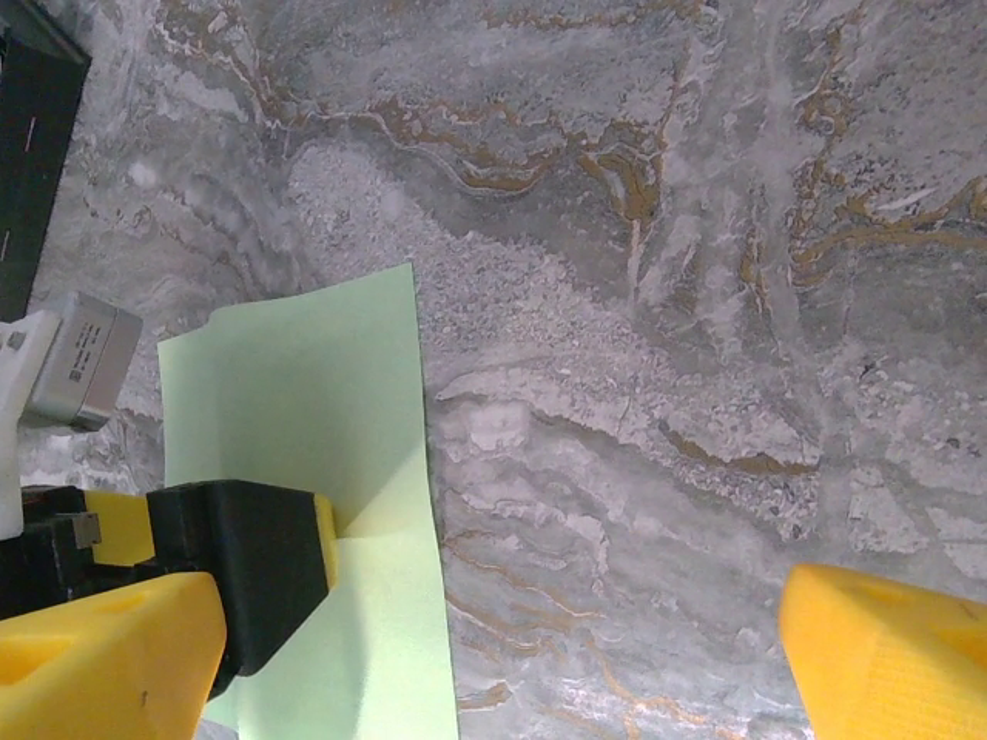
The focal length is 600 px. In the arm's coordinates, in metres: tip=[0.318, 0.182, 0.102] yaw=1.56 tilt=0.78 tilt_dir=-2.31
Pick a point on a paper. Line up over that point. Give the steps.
Paper: pixel (293, 392)
Spot straight below the gripper: (689, 511)
Error right in the picture ≈ -0.168 m
Error up in the picture ≈ 0.036 m
Picture right, in the arm's axes = (cos(yaw), sin(yaw)) = (cos(1.56), sin(1.56)) = (0.011, 1.000)
Picture up, in the arm's axes = (-sin(yaw), cos(yaw)) = (-1.000, 0.011)
Move = error right × picture right + error up × picture up = -0.168 × (0.011, 1.000) + 0.036 × (-1.000, 0.011) = (-0.038, -0.168) m
Target = tip + move = (0.318, 0.182) + (-0.038, -0.168) = (0.280, 0.014) m
Length of the move = √((-0.038)² + (-0.168)²) = 0.172 m
Lined up already (within 0.02 m)? 0.172 ≥ 0.02, so no
